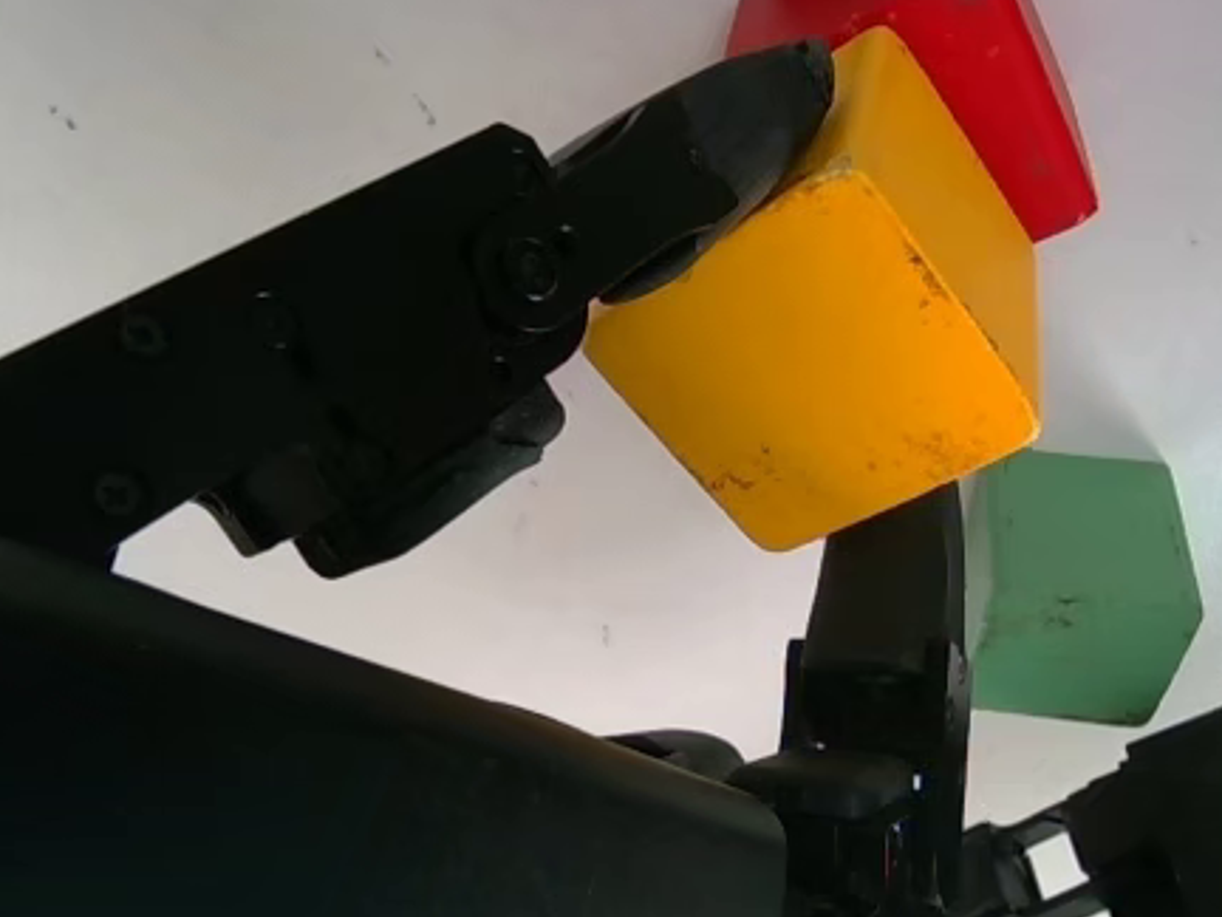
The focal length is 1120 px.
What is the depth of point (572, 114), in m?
0.231
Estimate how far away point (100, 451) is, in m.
0.073
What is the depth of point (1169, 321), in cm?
25.0
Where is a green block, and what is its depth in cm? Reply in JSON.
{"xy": [1081, 587], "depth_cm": 25.9}
